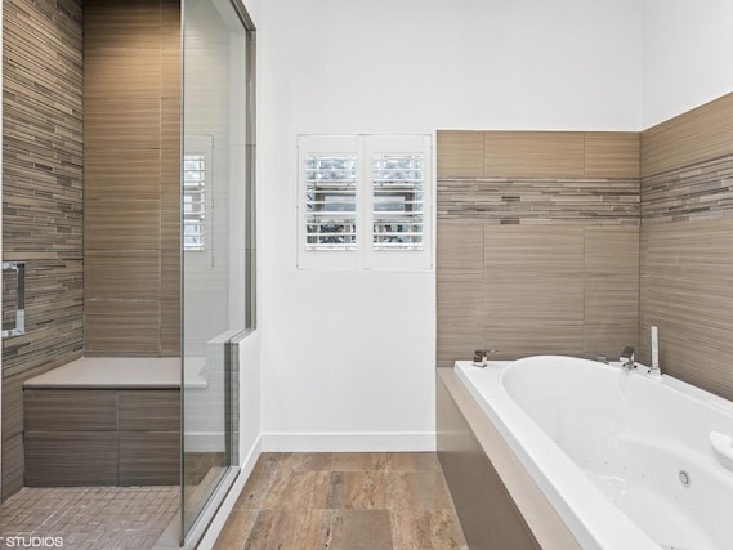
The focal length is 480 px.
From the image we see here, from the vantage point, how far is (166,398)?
2.38m

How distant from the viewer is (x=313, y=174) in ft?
9.44

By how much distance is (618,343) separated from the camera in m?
2.92

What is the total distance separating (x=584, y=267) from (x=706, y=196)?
762mm

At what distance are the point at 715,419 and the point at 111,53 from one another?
358 centimetres

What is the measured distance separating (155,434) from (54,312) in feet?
2.90

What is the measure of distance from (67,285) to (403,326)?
192 centimetres

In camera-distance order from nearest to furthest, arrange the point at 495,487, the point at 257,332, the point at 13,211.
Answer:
the point at 495,487, the point at 13,211, the point at 257,332

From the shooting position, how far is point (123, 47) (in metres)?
2.87

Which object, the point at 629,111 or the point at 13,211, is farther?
the point at 629,111

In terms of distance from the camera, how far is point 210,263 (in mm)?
2039

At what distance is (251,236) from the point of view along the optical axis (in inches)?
108

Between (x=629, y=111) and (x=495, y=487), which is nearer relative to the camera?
(x=495, y=487)

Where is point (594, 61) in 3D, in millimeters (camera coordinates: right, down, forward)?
(1365, -1279, 2878)

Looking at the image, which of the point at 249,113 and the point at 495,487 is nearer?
the point at 495,487

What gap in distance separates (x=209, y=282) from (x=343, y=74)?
1.57 m

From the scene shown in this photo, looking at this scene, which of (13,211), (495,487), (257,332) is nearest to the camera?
(495,487)

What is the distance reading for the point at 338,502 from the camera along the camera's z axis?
229 cm

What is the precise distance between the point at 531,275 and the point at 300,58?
1.88 metres

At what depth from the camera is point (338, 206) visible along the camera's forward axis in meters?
2.88

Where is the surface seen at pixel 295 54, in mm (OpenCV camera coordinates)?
(-418, -1300, 2861)

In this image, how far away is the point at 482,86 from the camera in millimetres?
2877

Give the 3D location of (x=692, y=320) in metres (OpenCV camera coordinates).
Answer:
(1.64, 0.23, 2.41)
